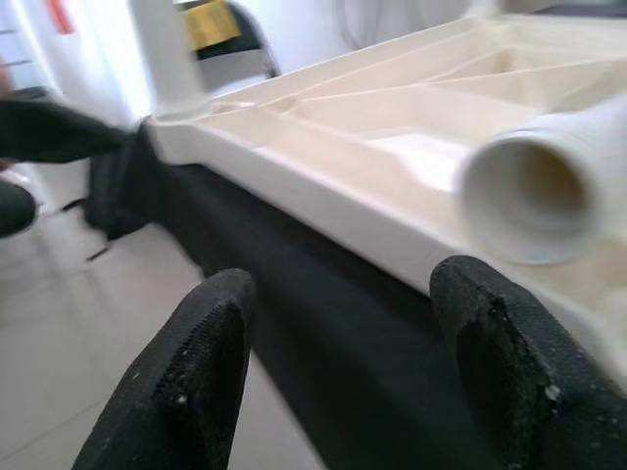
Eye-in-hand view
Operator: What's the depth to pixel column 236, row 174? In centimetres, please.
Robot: 29.6 centimetres.
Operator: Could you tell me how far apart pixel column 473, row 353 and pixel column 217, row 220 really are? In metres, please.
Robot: 0.216 metres.
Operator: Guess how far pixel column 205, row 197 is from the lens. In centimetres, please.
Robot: 28.7 centimetres.
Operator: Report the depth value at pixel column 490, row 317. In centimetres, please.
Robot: 7.1 centimetres.
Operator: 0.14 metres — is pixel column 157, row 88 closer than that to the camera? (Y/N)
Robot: N.
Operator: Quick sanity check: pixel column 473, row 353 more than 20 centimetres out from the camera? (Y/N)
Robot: N.
